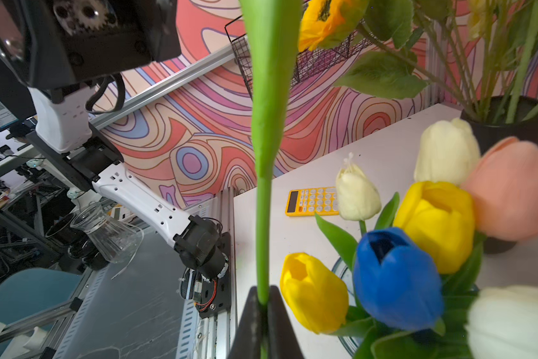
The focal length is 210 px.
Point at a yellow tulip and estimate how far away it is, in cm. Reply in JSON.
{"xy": [314, 291], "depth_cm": 11.0}
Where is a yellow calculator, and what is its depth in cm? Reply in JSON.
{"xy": [316, 199], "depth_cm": 55.5}
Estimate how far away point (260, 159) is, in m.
0.08
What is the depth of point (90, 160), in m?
0.40
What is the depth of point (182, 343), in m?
0.43
